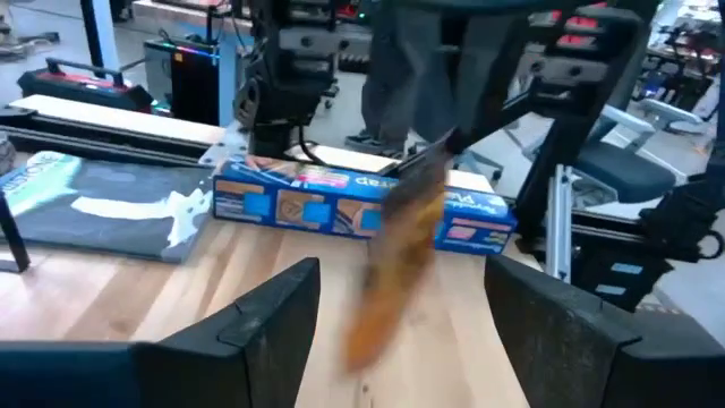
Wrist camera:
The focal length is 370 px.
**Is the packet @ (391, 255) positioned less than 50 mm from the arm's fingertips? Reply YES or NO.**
YES

